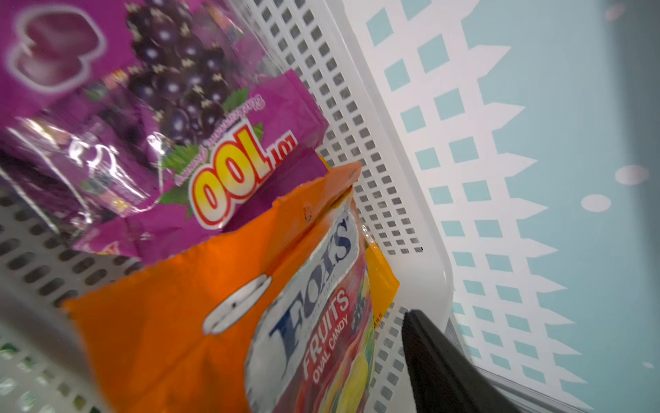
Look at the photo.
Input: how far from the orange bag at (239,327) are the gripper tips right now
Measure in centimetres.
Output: 4.2 centimetres.
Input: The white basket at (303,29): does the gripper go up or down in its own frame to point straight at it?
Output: Up.
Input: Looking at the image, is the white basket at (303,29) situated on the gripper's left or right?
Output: Left.
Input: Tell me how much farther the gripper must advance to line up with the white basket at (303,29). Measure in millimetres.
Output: 139 millimetres.
